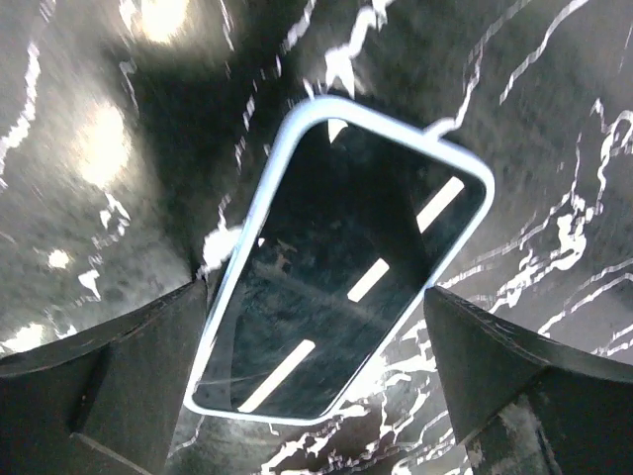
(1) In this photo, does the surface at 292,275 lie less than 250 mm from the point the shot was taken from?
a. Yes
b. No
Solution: a
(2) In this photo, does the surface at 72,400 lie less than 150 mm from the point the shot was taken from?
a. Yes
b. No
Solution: a
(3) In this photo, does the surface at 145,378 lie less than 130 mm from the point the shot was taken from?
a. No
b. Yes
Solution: b
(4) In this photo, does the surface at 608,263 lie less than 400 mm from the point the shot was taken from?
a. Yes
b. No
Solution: a
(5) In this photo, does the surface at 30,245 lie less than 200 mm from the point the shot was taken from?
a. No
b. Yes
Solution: b
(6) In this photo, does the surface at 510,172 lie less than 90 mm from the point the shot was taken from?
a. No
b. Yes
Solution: a
